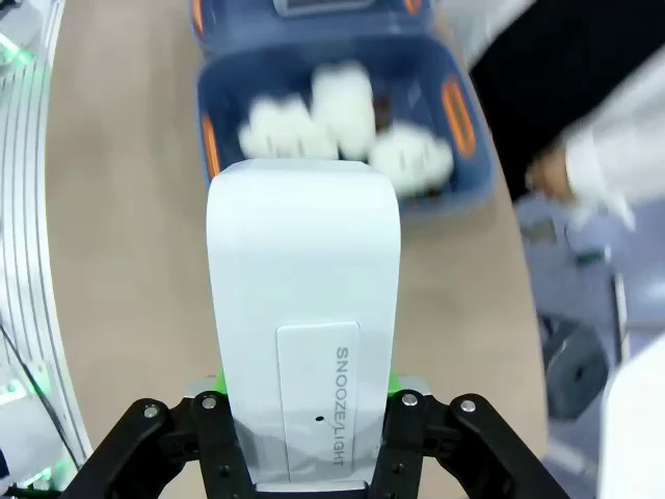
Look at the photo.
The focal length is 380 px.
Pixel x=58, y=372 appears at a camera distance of 47.1 centimeters.
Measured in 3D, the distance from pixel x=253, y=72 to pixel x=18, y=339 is 57.6 centimeters.
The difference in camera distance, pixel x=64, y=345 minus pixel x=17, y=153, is -15.0 centimeters.
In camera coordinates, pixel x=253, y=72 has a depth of 36.1 centimeters.
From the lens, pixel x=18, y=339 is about 47.2 centimeters away.
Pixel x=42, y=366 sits 47.1 centimeters from the camera.
